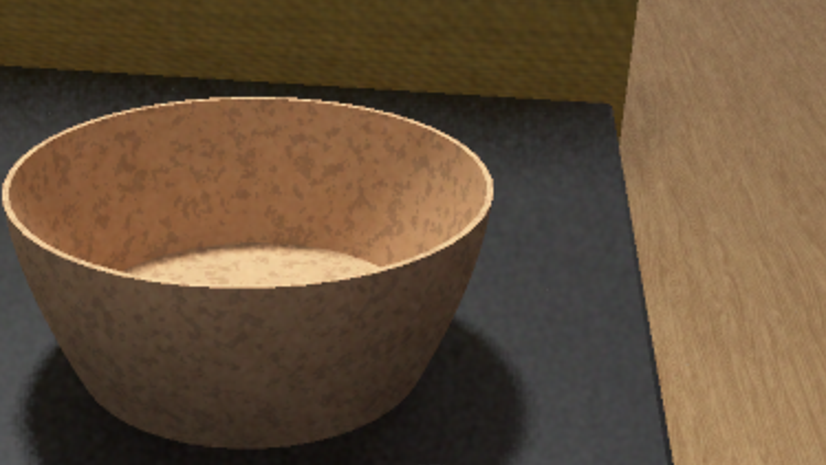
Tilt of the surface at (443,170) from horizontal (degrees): 81
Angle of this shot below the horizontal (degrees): 25
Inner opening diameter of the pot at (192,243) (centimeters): 11
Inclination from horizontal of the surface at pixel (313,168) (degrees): 75
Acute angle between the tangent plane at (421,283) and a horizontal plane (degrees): 82
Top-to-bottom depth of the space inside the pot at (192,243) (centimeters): 4
